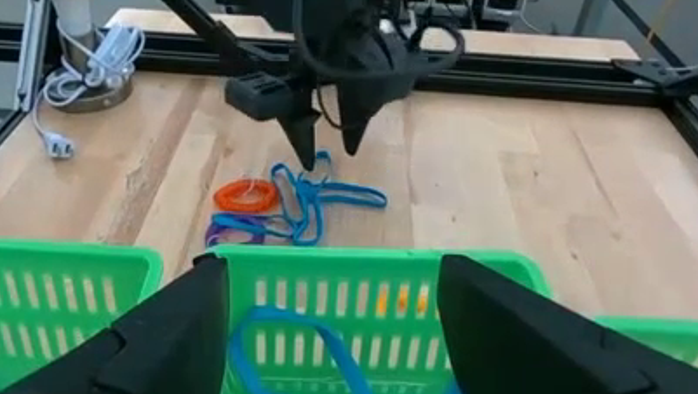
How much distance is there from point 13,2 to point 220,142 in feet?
8.96

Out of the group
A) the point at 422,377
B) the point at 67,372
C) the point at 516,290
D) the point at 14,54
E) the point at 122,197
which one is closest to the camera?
the point at 67,372

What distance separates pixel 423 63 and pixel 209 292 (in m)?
0.37

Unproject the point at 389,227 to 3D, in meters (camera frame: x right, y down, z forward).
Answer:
(0.033, 0.026, 0.500)

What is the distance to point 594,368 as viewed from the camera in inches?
2.64

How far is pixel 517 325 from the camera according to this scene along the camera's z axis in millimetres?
80

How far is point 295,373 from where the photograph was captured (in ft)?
0.70

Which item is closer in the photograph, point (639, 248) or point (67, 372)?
point (67, 372)

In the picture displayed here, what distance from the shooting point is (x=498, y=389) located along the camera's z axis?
86 millimetres

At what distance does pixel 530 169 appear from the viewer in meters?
0.58

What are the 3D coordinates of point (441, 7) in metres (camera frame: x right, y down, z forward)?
(0.362, -0.761, 2.295)

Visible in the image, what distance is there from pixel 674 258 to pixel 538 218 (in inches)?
4.28

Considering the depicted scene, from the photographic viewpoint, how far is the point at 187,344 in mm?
73

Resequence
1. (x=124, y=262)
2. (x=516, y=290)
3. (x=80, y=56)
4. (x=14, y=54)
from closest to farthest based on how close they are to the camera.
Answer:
1. (x=516, y=290)
2. (x=124, y=262)
3. (x=80, y=56)
4. (x=14, y=54)

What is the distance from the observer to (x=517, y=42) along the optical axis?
803 millimetres

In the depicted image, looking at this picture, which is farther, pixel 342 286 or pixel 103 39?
pixel 103 39

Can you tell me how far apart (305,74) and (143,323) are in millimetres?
371

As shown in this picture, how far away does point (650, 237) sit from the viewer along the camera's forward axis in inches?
20.53

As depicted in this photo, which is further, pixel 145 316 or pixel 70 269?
pixel 70 269

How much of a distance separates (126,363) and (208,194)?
1.514ft

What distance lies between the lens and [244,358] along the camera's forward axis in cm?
19.8

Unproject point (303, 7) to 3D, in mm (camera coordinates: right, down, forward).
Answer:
(-30, -123, 362)

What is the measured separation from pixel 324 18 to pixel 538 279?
238mm
